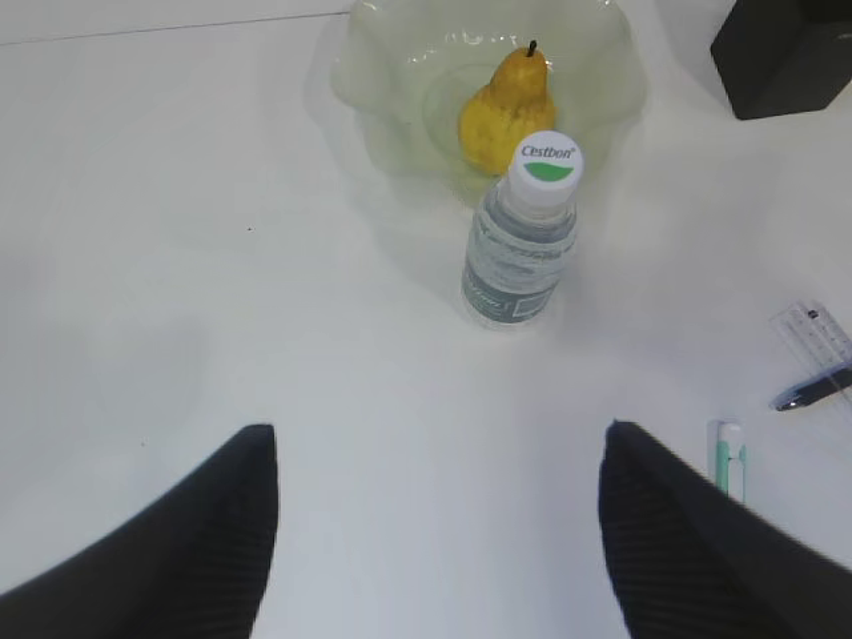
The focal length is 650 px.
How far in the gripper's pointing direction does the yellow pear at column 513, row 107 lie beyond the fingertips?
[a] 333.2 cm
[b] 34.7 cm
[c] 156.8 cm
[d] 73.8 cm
b
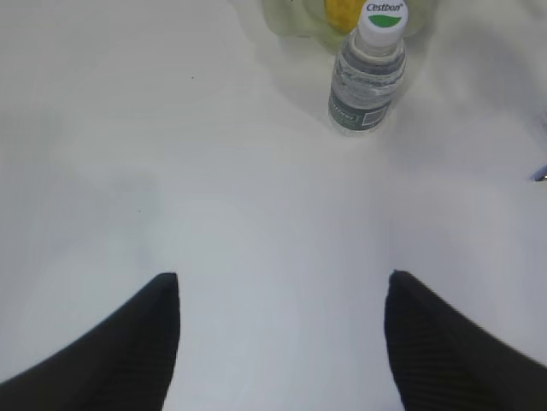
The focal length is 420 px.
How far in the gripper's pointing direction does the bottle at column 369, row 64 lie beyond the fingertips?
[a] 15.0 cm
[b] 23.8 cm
b
